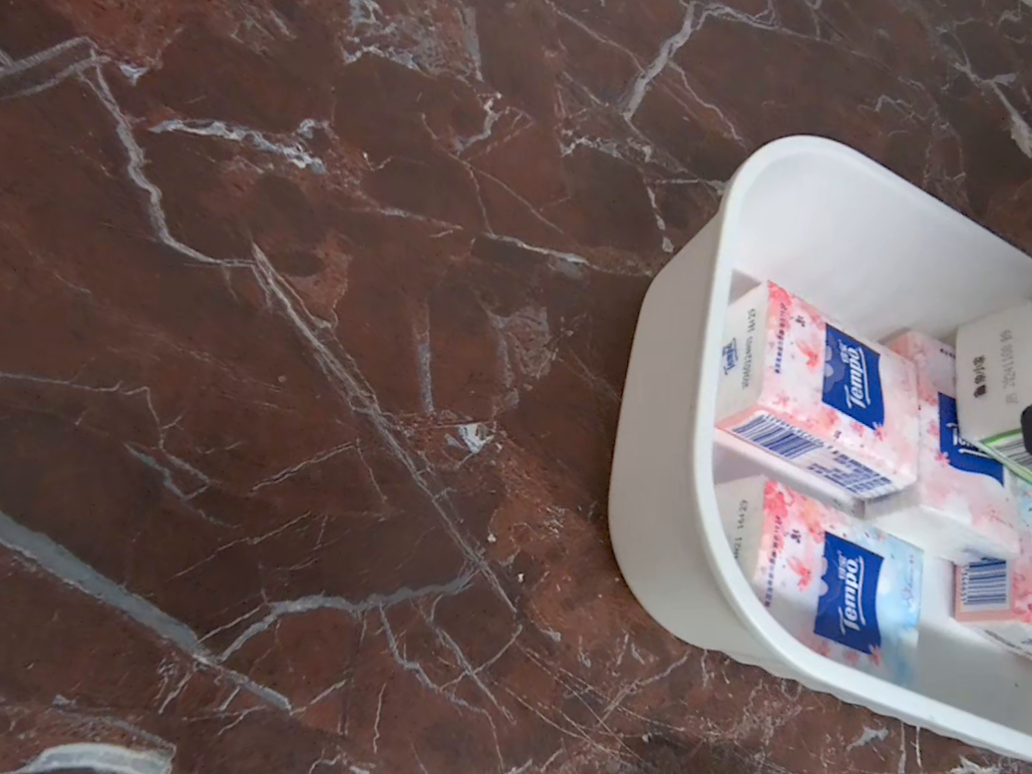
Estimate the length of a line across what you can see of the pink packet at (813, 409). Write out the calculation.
Physical span ~ 5.1 cm
Endpoints: (786, 462), (852, 335)
Span in the image = sqrt((852 - 786)**2 + (462 - 335)**2) = 143 px
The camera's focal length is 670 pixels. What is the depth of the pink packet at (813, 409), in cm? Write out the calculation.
Depth = focal length * physical span / span in the image = 670 * 5.1 / 143 = 23.9 cm
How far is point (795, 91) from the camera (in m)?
0.324
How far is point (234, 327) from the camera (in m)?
0.209
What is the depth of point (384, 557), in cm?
20.9
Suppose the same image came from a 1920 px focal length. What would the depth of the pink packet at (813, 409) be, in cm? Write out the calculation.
Depth = focal length * physical span / span in the image = 1920 * 5.1 / 143 = 68.5 cm
